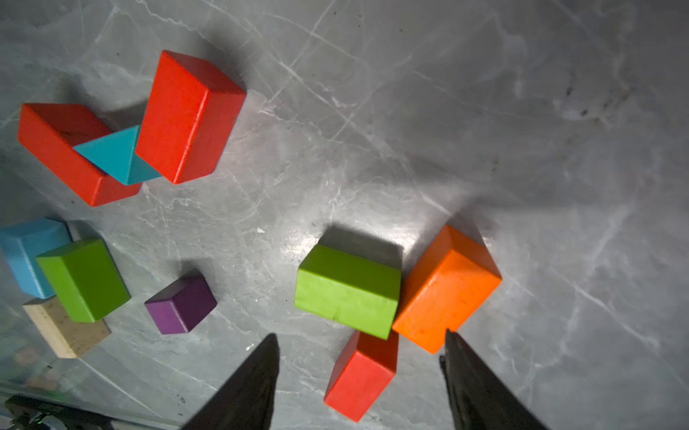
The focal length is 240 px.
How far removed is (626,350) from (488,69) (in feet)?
0.58

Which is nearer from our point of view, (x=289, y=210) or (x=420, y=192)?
(x=420, y=192)

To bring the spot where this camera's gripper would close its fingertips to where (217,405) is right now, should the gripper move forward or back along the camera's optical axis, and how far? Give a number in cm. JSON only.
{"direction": "back", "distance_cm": 2.9}

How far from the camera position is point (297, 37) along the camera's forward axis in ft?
0.43

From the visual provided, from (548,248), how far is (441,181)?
0.07 m

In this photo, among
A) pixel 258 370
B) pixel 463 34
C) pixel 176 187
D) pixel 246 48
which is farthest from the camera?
pixel 176 187

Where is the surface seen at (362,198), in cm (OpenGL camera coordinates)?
(0.8, 0.7, -15.2)

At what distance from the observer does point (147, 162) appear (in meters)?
0.14

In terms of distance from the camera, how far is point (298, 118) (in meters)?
0.14

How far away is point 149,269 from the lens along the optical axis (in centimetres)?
21.9

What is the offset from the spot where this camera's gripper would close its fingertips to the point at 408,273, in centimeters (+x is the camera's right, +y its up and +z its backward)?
(3.8, 1.2, -6.7)

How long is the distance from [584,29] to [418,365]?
0.21 metres

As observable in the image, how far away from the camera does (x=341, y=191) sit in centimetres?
15.4

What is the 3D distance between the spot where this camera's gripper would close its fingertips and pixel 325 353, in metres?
0.13

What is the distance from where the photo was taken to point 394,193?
14.7 centimetres

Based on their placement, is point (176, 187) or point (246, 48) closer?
point (246, 48)

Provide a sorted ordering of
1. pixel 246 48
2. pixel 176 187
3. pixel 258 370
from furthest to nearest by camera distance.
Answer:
pixel 176 187, pixel 246 48, pixel 258 370

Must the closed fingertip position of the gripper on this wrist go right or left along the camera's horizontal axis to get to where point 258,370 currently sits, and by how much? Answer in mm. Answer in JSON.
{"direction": "left", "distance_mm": 32}

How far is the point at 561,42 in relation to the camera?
0.355 ft

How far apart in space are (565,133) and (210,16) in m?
0.20

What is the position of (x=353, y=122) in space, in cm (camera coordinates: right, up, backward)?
(0.2, 4.8, -13.8)

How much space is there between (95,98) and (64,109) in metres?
0.02

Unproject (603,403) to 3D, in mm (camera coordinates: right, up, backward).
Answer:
(168, -120, -160)

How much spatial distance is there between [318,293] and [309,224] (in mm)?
44

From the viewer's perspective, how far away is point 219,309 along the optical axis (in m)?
0.21

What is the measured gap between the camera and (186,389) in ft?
0.88

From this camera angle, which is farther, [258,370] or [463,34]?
[463,34]
